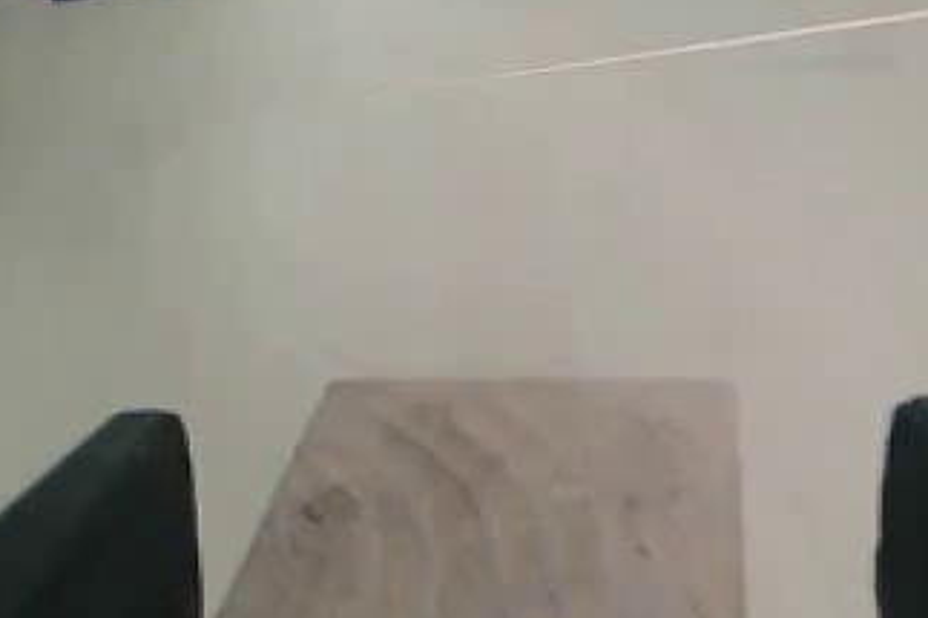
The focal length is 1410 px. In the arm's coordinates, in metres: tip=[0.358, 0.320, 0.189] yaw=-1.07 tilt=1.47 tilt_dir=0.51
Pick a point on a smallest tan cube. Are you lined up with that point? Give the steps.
Smallest tan cube: pixel (501, 605)
Where the gripper would land if it went straight down: (539, 515)
Error right in the image ≈ -0.003 m
Error up in the image ≈ -0.016 m
Image right, in the arm's axes = (cos(yaw), sin(yaw)) = (cos(-1.07), sin(-1.07)) = (0.480, -0.877)
Image up, in the arm's axes = (-sin(yaw), cos(yaw)) = (0.877, 0.480)
Move = error right × image right + error up × image up = -0.003 × (0.480, -0.877) + (-0.016) × (0.877, 0.480) = (-0.015, -0.005) m
Target = tip + move = (0.358, 0.320) + (-0.015, -0.005) = (0.343, 0.315) m
Distance to move = √((-0.015)² + (-0.005)²) = 0.016 m
Lined up (within 0.02 m)? 0.016 < 0.02, so yes
